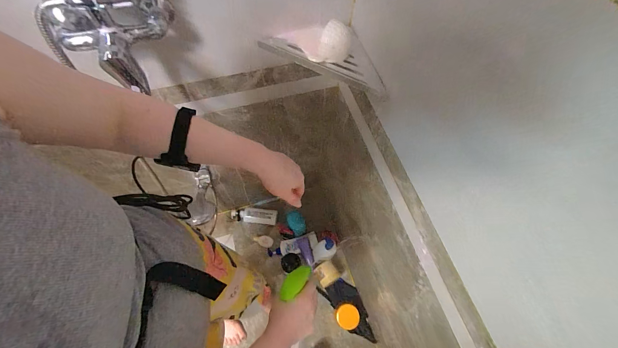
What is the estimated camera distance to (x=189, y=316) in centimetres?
39.0

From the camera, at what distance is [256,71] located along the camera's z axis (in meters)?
0.720

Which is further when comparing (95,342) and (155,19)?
(155,19)

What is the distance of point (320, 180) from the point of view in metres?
1.243

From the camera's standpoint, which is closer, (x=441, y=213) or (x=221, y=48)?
(x=441, y=213)

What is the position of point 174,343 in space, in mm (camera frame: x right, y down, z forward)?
(-181, 227, 365)

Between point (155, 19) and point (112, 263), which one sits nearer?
point (112, 263)

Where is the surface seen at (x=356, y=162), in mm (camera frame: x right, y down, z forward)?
(186, -44, 1068)

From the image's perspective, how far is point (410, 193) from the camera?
605 millimetres

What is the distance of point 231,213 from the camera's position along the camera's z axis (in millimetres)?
1482

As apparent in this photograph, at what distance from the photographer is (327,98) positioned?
2.856 ft

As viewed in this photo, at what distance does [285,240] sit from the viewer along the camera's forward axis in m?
1.413

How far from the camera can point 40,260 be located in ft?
0.597

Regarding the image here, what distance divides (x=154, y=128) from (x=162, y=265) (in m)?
0.189

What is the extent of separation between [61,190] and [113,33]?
37.9cm

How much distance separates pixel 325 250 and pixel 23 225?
116.5 centimetres

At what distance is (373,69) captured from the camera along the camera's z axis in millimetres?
598

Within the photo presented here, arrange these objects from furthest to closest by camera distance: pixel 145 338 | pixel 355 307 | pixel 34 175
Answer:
pixel 355 307, pixel 145 338, pixel 34 175

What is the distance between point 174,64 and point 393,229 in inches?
26.75

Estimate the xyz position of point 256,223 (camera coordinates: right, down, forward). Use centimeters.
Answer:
(-28.2, 26.6, 146.4)

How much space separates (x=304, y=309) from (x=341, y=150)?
662 mm

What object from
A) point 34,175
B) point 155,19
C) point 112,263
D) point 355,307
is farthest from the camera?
point 355,307

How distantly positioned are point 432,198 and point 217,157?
426 millimetres
